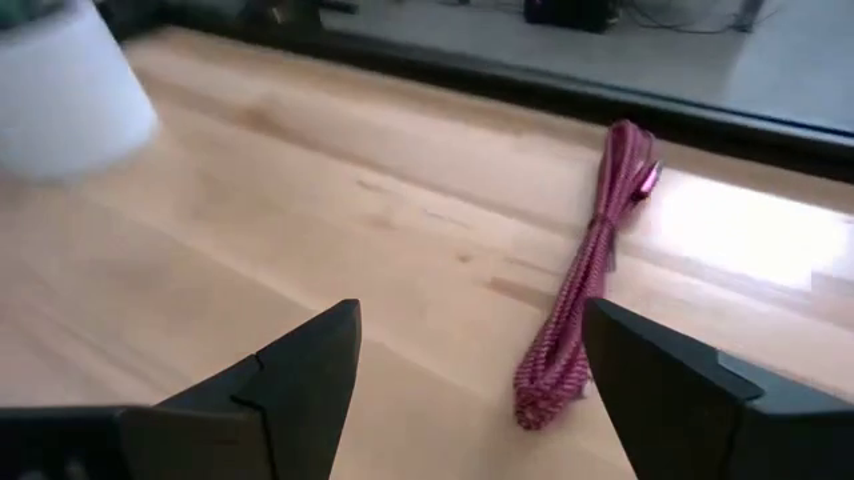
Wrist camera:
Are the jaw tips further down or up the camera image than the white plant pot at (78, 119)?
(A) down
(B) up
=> A
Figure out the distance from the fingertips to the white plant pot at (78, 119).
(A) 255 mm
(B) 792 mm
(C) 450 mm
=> A
